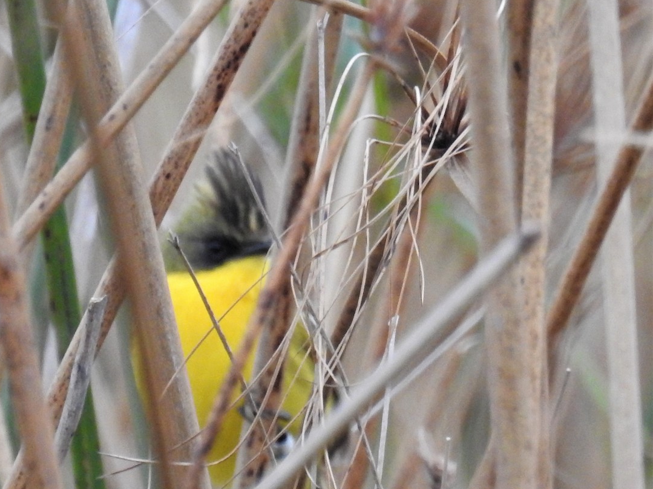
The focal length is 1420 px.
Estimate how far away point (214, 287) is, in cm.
36.6
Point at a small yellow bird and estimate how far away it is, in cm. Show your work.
Pixel: (229, 297)
Endpoints: (217, 152), (229, 480)
Span in the image = sqrt((229 - 217)^2 + (480 - 152)^2) = 328 px
Real span ≈ 8.3 cm
Distance = focal length * real span / span in the image = 1420 * 8.3 / 328 = 35.9 cm
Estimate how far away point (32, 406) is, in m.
0.183
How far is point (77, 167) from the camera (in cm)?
22.1
